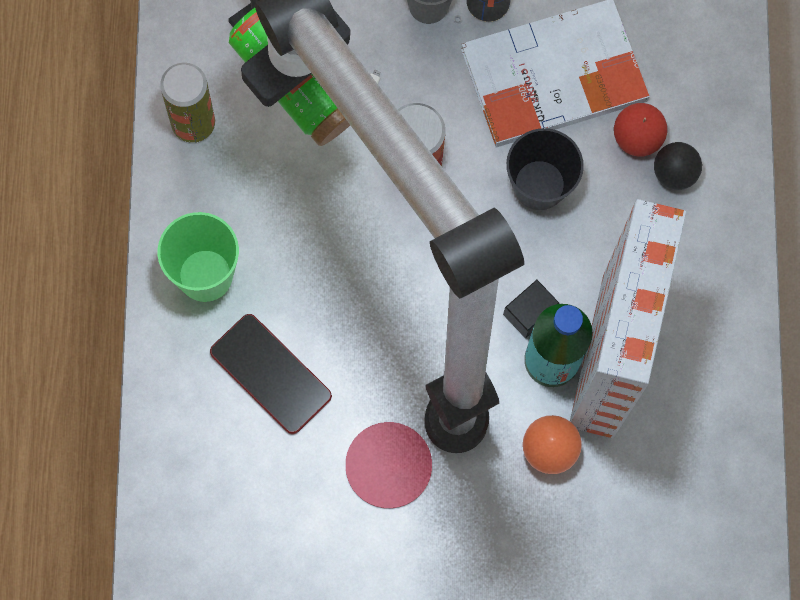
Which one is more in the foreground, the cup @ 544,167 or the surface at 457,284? the surface at 457,284
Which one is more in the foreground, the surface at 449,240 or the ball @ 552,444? the surface at 449,240
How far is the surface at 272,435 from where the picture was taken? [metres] around 2.30 m
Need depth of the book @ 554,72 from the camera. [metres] around 2.40 m
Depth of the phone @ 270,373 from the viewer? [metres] around 2.31 m
